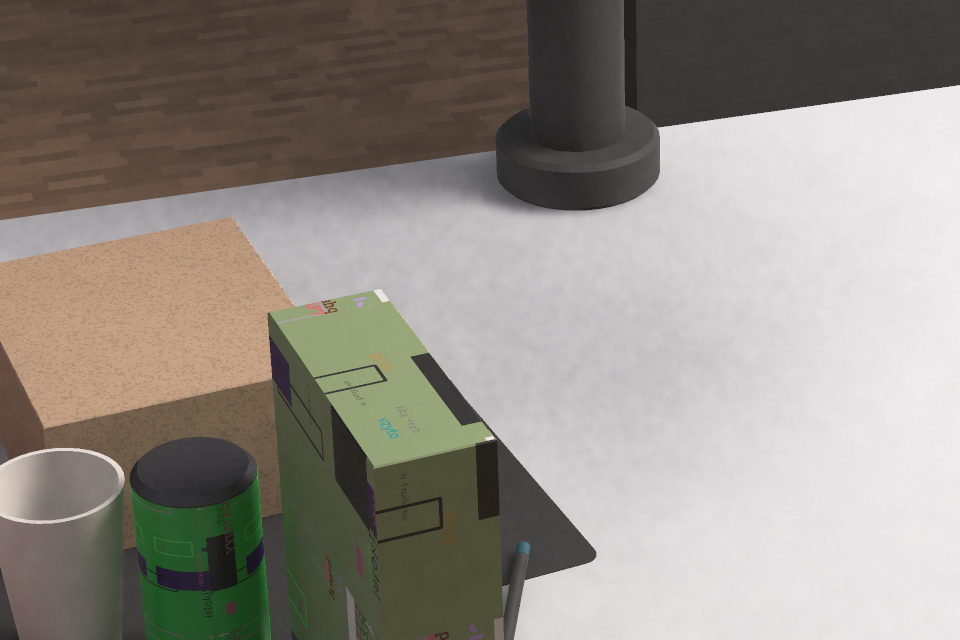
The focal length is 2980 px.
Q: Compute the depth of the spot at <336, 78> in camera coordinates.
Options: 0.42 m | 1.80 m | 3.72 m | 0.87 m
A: 3.72 m
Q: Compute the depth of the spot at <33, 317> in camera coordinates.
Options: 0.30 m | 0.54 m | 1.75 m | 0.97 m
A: 1.75 m
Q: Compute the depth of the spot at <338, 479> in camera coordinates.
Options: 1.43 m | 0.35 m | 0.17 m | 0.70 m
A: 1.43 m
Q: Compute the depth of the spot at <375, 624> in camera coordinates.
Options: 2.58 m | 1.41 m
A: 1.41 m
